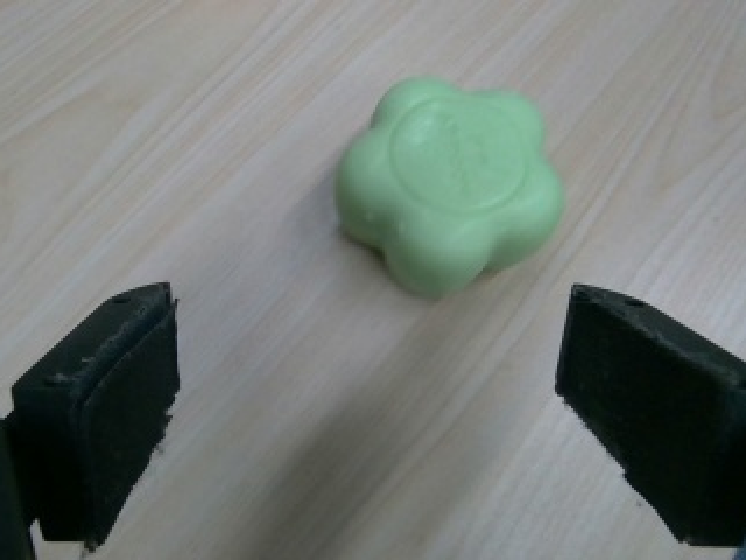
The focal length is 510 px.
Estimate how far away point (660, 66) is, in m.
0.191
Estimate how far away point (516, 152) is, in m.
0.139
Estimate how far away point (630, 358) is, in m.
0.078
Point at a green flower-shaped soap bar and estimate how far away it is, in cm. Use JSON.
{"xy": [448, 183], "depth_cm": 13.6}
